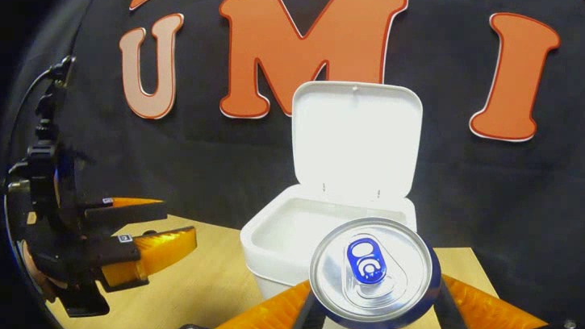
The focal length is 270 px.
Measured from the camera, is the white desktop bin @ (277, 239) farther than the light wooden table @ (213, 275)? no
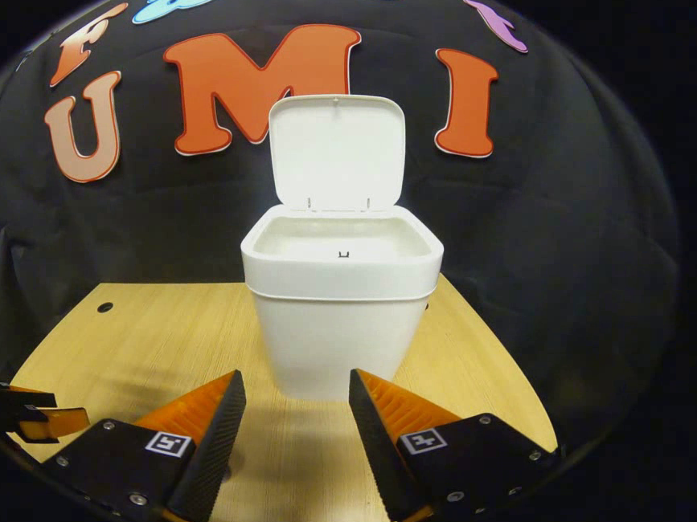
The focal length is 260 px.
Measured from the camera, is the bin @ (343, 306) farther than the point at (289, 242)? no
